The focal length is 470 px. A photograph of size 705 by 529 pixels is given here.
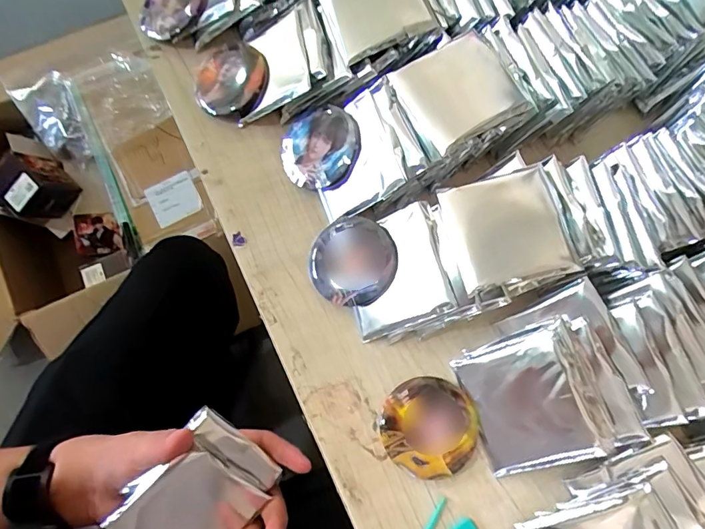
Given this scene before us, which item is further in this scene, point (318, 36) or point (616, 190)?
point (318, 36)

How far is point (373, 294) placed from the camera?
14.65 inches

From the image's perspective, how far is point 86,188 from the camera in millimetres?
1069

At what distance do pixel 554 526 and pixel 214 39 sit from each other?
1.656ft

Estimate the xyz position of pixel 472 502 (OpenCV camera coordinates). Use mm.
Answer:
(89, 177, 348)

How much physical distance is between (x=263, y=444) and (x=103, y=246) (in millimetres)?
835

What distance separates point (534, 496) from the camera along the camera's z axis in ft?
1.14

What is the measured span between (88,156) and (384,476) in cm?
98.6

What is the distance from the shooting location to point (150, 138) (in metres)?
1.02

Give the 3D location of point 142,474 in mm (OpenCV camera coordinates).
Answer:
(-151, 152, 338)

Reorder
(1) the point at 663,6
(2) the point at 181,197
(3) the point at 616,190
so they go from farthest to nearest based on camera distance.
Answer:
(2) the point at 181,197, (1) the point at 663,6, (3) the point at 616,190

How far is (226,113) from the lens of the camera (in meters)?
0.43

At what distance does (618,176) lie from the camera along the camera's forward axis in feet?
1.18

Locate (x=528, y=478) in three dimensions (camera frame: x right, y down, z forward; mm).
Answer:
(132, 161, 351)

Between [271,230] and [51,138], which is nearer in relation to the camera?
[271,230]

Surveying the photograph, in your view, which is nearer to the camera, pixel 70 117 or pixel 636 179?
pixel 636 179

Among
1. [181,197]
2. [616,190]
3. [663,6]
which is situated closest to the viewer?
[616,190]

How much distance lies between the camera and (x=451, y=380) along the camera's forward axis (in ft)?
1.21

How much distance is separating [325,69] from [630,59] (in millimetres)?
254

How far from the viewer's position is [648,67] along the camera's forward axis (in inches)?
15.04

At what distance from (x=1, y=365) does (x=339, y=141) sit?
1139 mm

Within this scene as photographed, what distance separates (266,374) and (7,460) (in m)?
0.71

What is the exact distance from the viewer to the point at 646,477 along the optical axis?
12.71 inches
